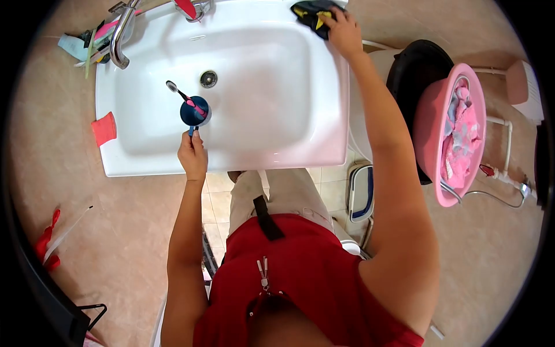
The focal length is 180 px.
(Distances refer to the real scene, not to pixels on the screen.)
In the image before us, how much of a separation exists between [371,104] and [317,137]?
19.1 centimetres

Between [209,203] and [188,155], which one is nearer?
[188,155]

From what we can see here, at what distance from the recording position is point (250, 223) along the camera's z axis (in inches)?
16.61

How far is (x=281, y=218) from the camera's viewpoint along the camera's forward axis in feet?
1.28

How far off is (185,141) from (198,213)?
6.85 inches

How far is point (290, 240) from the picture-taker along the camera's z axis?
12.88 inches

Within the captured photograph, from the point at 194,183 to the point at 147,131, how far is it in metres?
0.26

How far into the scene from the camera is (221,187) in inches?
51.02

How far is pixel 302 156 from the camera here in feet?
1.57

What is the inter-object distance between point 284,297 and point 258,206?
296 mm

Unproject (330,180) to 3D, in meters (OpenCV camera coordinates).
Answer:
(0.428, 0.133, 1.414)

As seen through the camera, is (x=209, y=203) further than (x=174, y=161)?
Yes

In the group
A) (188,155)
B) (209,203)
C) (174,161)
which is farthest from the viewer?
(209,203)

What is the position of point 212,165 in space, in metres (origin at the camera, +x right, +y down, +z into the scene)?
(-0.182, 0.003, 0.472)

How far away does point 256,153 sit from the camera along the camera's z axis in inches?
18.85

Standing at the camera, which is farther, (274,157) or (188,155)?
(274,157)

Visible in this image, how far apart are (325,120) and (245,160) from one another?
23.8cm

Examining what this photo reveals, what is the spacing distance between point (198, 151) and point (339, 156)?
0.36m

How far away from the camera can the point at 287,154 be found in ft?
1.57

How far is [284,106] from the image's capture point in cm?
50.1

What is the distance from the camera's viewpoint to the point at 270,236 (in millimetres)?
347

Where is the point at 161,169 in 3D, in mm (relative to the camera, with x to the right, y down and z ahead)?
(-364, 16, 469)

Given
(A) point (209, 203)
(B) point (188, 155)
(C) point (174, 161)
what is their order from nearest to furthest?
(B) point (188, 155)
(C) point (174, 161)
(A) point (209, 203)
